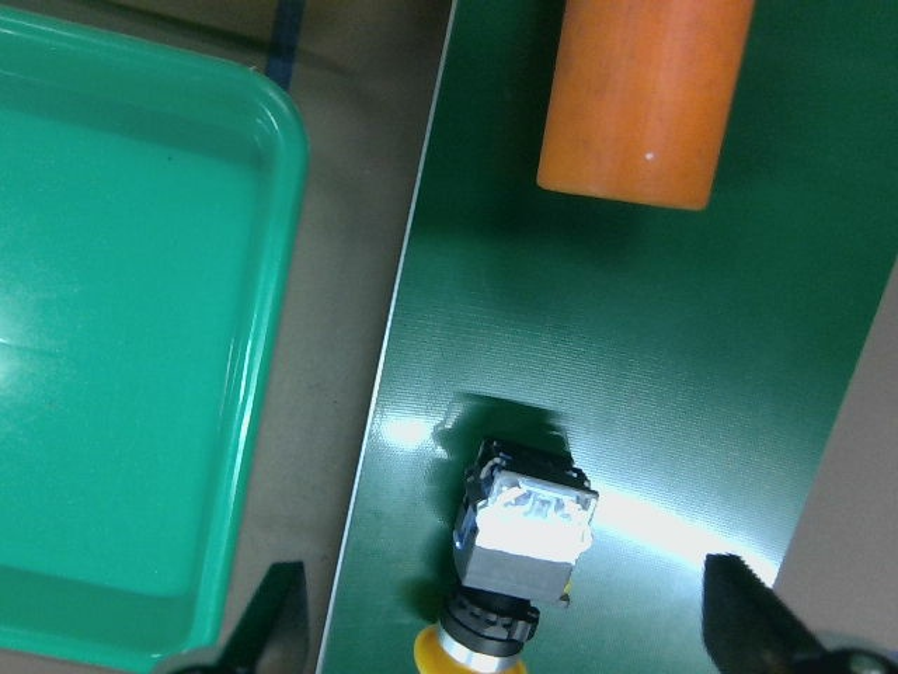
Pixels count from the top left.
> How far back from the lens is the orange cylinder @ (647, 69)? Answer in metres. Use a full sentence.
The orange cylinder @ (647, 69) lies at roughly 0.146 meters from the camera.
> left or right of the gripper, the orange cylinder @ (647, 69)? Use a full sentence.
For alignment with the orange cylinder @ (647, 69), the direction of travel is right.
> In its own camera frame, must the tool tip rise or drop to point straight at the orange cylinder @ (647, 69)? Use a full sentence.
In the camera picture, the vertical way to aim at the orange cylinder @ (647, 69) is up.
